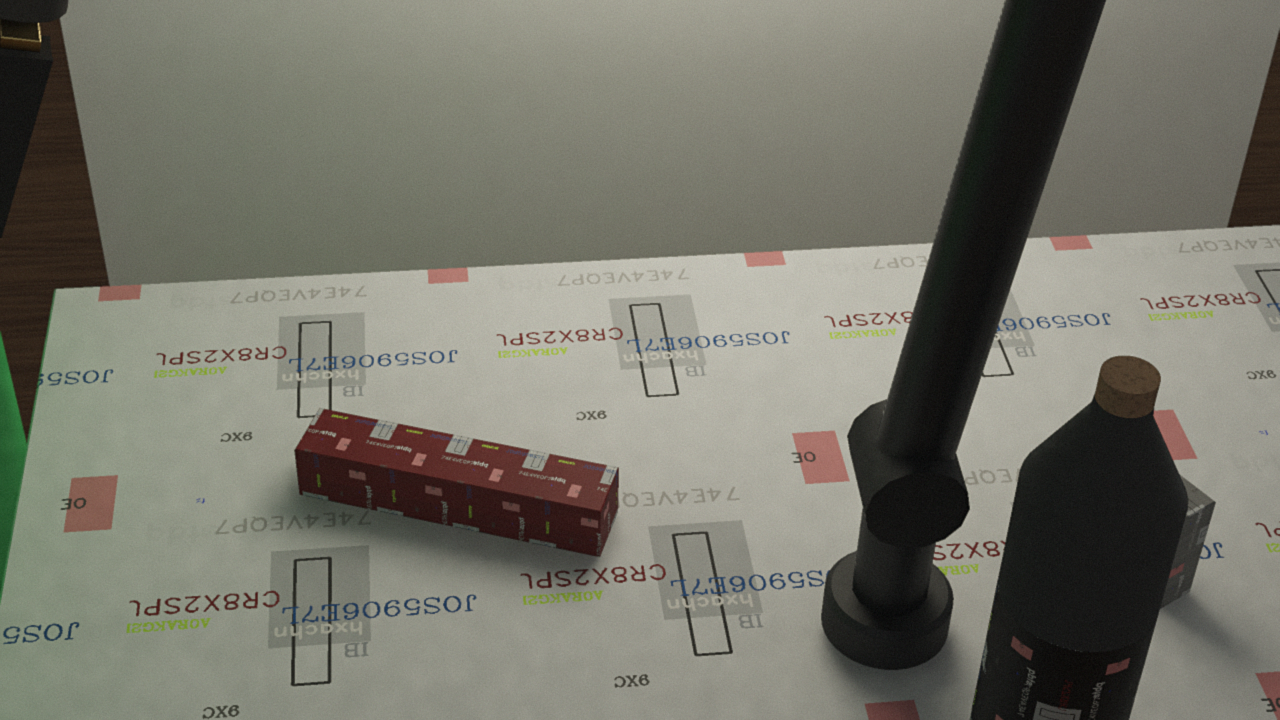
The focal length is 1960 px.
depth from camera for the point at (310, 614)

1.26 m

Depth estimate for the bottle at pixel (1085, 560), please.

1.00 m

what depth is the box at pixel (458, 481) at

1.30 m

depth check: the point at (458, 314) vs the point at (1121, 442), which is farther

the point at (458, 314)

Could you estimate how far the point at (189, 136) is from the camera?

1.76 m

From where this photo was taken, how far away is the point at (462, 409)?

1.42 m

